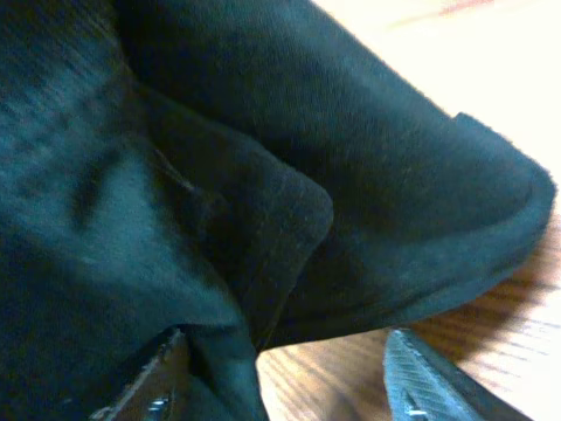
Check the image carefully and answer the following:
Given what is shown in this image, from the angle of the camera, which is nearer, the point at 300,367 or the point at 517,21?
the point at 300,367

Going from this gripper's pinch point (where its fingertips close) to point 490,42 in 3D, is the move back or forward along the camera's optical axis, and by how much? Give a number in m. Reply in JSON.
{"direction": "forward", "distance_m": 0.243}

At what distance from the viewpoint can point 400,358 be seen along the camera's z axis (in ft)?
0.27

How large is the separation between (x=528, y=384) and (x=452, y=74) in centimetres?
26.9

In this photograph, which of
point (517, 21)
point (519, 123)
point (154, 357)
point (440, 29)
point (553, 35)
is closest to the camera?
point (154, 357)

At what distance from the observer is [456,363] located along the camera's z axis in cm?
21.4

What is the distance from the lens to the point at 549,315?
0.646 ft

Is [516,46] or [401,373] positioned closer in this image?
[401,373]

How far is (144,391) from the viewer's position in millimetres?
69

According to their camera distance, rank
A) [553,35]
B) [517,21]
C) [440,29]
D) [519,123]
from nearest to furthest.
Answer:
[519,123] < [553,35] < [517,21] < [440,29]

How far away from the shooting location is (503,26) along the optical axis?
1.111 ft

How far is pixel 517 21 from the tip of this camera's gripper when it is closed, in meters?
0.38

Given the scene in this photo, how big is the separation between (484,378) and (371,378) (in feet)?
0.22

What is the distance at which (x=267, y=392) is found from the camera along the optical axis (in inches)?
11.33

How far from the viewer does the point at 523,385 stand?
188 mm

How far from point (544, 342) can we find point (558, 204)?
0.09m

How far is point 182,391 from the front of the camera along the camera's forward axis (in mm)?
93

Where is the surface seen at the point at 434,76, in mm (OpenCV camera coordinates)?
(148, -129, 362)

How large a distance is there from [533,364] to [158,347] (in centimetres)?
19.7

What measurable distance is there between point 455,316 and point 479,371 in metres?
0.03

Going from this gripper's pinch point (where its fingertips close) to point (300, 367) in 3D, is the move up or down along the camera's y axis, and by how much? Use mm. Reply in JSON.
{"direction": "down", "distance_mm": 82}

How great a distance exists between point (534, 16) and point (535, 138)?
140mm

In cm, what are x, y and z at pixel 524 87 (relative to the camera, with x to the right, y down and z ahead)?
(18.9, -9.5, 28.8)

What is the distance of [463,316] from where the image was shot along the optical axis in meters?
0.23

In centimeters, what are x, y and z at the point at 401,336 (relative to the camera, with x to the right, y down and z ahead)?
(2.7, 2.8, 8.5)

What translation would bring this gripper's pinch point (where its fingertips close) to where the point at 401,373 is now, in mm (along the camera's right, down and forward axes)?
(25, 1, -13)

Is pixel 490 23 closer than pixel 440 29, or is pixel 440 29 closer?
pixel 490 23
